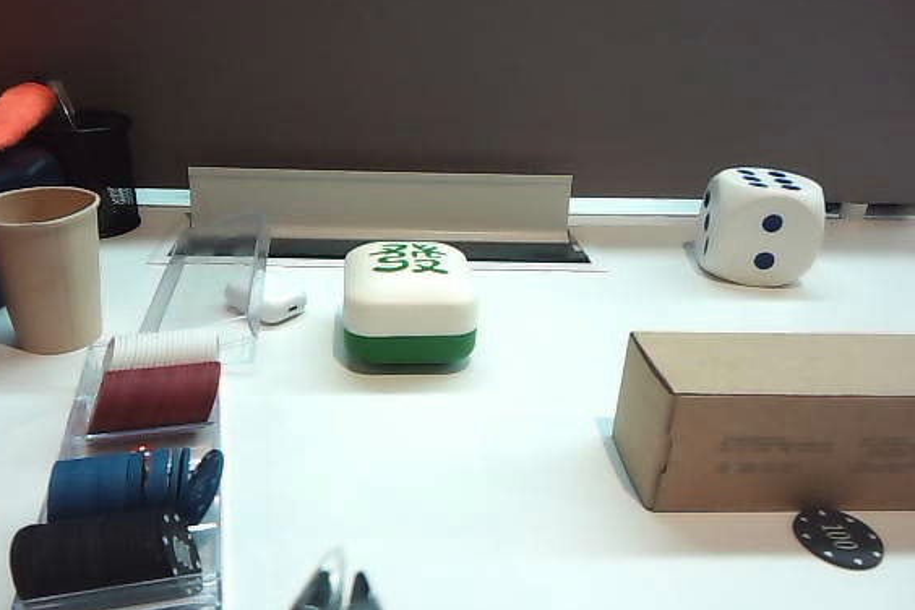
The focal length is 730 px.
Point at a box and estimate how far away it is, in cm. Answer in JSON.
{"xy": [732, 422], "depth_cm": 33.9}
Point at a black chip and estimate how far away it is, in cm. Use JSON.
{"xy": [834, 536], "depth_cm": 34.5}
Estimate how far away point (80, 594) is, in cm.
27.2
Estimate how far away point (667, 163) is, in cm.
73.7
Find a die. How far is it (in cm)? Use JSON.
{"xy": [761, 216], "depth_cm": 58.5}
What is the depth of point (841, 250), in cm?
69.1
